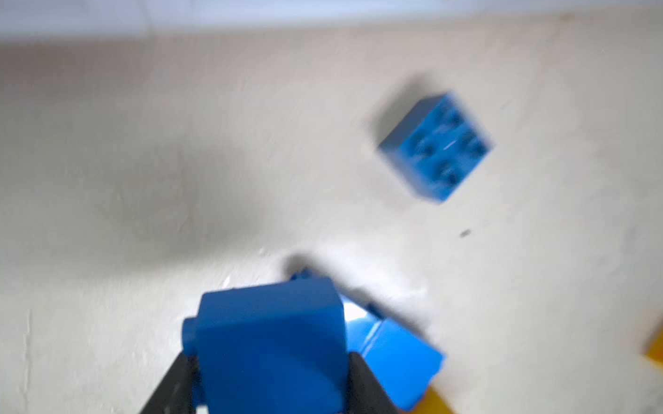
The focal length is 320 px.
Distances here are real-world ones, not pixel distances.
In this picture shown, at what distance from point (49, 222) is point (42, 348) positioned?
0.175 feet

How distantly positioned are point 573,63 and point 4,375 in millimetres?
294

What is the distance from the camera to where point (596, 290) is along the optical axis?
7.91 inches

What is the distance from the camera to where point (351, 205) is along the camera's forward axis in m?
0.15

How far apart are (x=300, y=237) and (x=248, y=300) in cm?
6.2

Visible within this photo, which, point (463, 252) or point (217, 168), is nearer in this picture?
point (217, 168)

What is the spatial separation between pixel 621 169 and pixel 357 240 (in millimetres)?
144

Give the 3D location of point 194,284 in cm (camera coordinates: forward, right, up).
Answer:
(13.5, -6.3, -3.3)

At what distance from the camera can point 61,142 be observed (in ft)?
0.36

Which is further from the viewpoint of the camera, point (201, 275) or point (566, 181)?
point (566, 181)

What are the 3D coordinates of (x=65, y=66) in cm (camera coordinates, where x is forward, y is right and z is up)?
(10.6, -10.5, 5.2)

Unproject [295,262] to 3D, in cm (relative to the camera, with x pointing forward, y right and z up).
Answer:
(14.8, -1.8, -2.4)

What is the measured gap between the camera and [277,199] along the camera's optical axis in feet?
0.46

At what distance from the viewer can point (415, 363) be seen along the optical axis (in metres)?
0.16

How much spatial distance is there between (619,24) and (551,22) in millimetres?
37

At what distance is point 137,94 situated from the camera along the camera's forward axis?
0.12 m

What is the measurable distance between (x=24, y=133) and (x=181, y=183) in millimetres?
64

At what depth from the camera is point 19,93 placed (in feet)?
0.34

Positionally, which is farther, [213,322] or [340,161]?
[340,161]

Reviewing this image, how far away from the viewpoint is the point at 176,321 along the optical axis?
136 mm

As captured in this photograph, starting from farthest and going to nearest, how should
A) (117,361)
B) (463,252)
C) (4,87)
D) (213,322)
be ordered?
(463,252), (117,361), (4,87), (213,322)

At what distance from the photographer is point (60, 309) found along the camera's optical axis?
120 millimetres

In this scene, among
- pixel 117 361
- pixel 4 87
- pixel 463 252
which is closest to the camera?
pixel 4 87
